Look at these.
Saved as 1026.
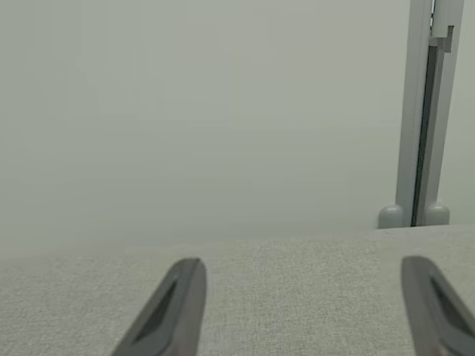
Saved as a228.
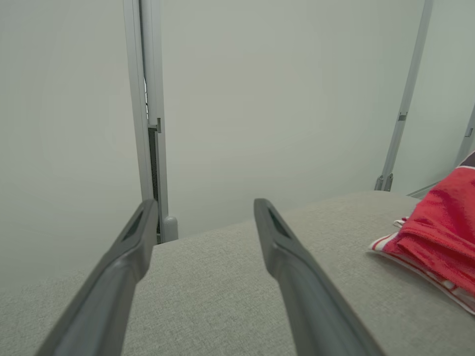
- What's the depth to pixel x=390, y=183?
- Roughly 119.2 centimeters.
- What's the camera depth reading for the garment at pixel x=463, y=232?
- The camera is 30.6 centimeters from the garment at pixel x=463, y=232.
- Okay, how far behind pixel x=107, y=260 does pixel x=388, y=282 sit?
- Close to 21.4 centimeters.
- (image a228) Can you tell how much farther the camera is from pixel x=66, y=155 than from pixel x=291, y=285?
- About 41.7 centimeters.
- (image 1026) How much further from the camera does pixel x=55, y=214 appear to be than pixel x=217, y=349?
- The gap is 50.3 centimeters.
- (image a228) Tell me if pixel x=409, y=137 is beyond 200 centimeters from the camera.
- no
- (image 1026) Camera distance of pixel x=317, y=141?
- Depth: 73.5 centimeters.
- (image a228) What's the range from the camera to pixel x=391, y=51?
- 94.4 centimeters from the camera.
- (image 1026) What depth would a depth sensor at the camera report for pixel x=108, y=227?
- Estimated at 79.7 centimeters.
